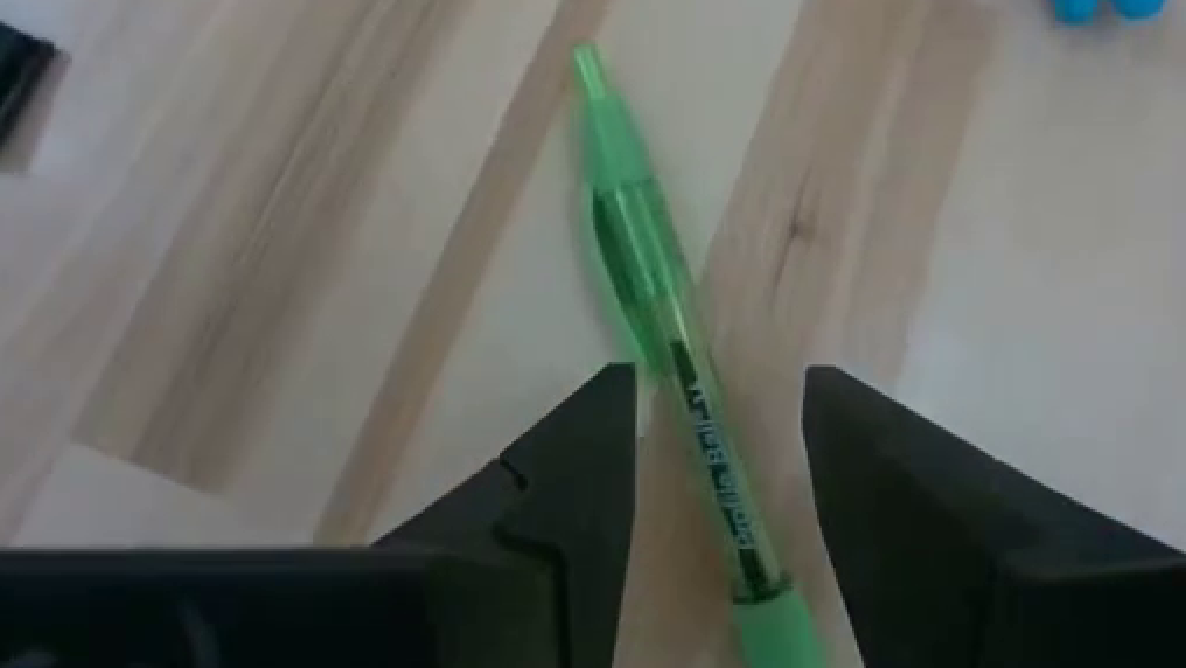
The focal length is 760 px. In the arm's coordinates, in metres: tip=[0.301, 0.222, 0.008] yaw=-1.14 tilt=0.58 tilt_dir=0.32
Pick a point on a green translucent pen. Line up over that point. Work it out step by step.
Green translucent pen: at (661, 344)
Spot straight below the gripper: (708, 400)
Offset right in the picture: about -0.008 m
Offset up in the picture: about 0.009 m
Picture right, in the arm's axes = (cos(yaw), sin(yaw)) = (cos(-1.14), sin(-1.14)) = (0.418, -0.909)
Picture up, in the arm's axes = (-sin(yaw), cos(yaw)) = (0.909, 0.418)
Move = offset right * picture right + offset up * picture up = -0.008 * (0.418, -0.909) + 0.009 * (0.909, 0.418) = (0.005, 0.011) m
New position = tip + move = (0.301, 0.222) + (0.005, 0.011) = (0.306, 0.233) m
Length of the move = sqrt(0.005^2 + 0.011^2) = 0.012 m
Lined up to begin with (within 0.02 m)? 0.012 < 0.02, so yes
